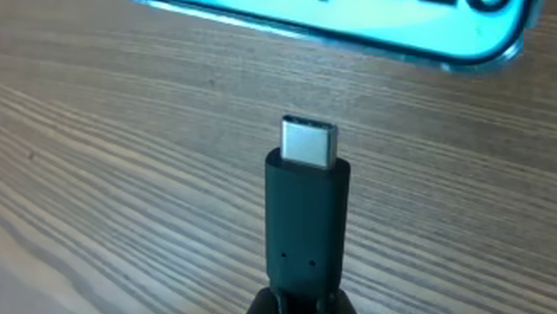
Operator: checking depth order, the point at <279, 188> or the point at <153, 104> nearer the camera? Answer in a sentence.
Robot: In the depth comparison of the point at <279, 188> and the point at <153, 104>, the closer one is the point at <279, 188>.
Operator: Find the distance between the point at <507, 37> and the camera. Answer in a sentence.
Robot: From the viewpoint of this photo, the point at <507, 37> is 67 mm away.
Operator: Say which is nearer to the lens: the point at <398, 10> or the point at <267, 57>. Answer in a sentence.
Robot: Of the two, the point at <398, 10> and the point at <267, 57>, the one nearest the camera is the point at <398, 10>.
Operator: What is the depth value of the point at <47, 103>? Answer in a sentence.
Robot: The estimated depth of the point at <47, 103> from the camera is 408 mm.
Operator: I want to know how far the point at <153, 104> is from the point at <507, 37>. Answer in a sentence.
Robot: The distance separating the point at <153, 104> and the point at <507, 37> is roughly 301 mm.
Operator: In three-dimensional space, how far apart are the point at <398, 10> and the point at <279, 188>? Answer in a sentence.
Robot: A straight line from the point at <398, 10> to the point at <279, 188> would be 33 mm long.
